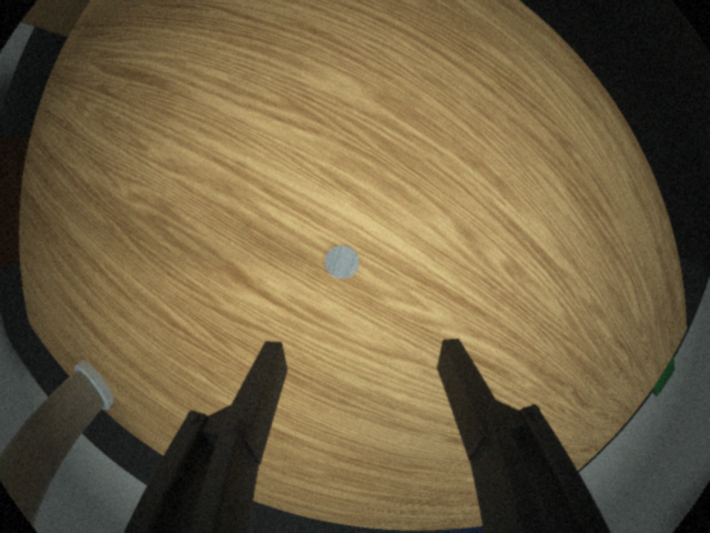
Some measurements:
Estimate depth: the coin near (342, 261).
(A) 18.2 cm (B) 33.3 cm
A
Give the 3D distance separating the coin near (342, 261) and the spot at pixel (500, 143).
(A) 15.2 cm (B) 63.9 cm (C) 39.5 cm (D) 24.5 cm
A
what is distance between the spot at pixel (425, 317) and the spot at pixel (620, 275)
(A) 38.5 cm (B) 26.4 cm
B
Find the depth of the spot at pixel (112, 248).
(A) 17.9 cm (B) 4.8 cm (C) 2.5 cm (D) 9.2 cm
A
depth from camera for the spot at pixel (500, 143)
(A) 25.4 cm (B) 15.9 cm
B
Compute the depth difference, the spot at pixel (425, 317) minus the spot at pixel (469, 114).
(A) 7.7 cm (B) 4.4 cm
B
